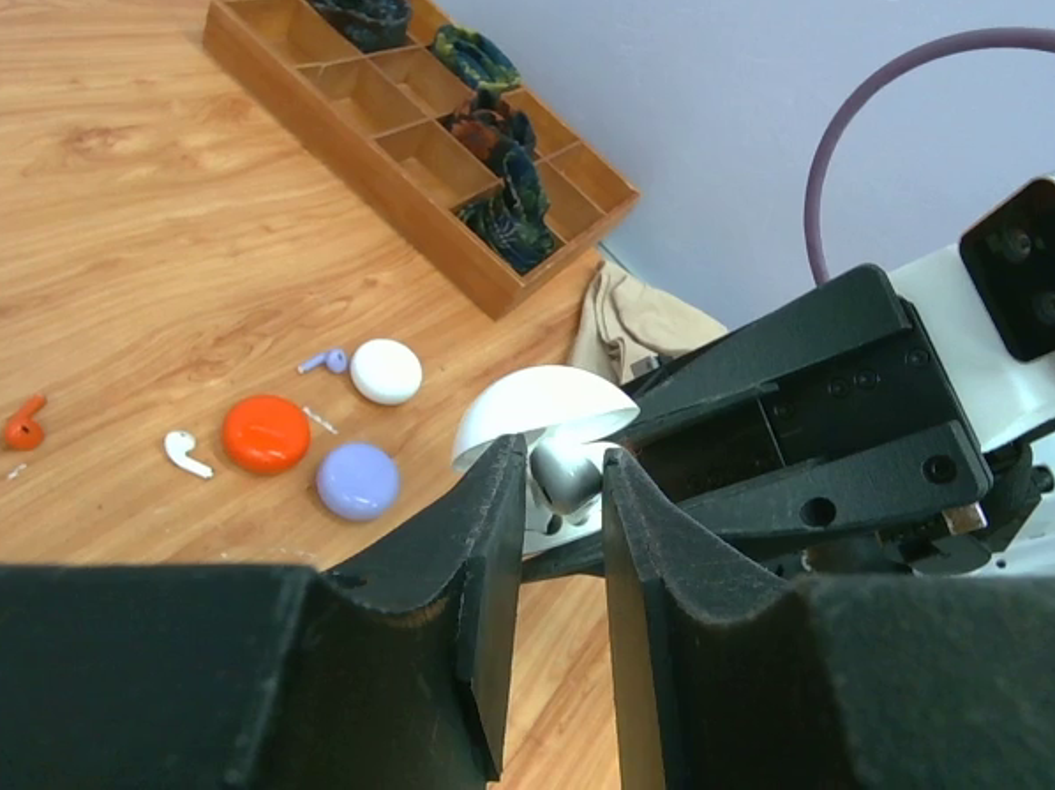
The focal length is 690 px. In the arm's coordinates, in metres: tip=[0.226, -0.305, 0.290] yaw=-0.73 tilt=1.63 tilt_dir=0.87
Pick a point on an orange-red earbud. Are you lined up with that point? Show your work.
Orange-red earbud: at (20, 432)
Going straight down, the gripper lands at: (544, 474)
Offset right in the picture ≈ -0.167 m
Offset up in the picture ≈ 0.118 m
Picture right, in the arm's axes = (cos(yaw), sin(yaw)) = (cos(-0.73), sin(-0.73)) = (0.745, -0.667)
Picture up, in the arm's axes = (-sin(yaw), cos(yaw)) = (0.667, 0.745)
Move = offset right * picture right + offset up * picture up = -0.167 * (0.745, -0.667) + 0.118 * (0.667, 0.745) = (-0.046, 0.199) m
Target = tip + move = (0.226, -0.305) + (-0.046, 0.199) = (0.180, -0.106) m
Distance to move = sqrt((-0.046)^2 + 0.199^2) = 0.204 m
Lined up (within 0.02 m)? 0.204 >= 0.02, so no
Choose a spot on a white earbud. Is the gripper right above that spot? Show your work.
White earbud: at (177, 441)
Going straight down, the gripper lands at: (544, 474)
Offset right in the picture ≈ -0.101 m
Offset up in the picture ≈ 0.140 m
Picture right, in the arm's axes = (cos(yaw), sin(yaw)) = (cos(-0.73), sin(-0.73)) = (0.745, -0.667)
Picture up, in the arm's axes = (-sin(yaw), cos(yaw)) = (0.667, 0.745)
Move = offset right * picture right + offset up * picture up = -0.101 * (0.745, -0.667) + 0.140 * (0.667, 0.745) = (0.018, 0.172) m
Target = tip + move = (0.226, -0.305) + (0.018, 0.172) = (0.244, -0.133) m
Distance to move = sqrt(0.018^2 + 0.172^2) = 0.173 m
Lined up (within 0.02 m)? 0.173 >= 0.02, so no
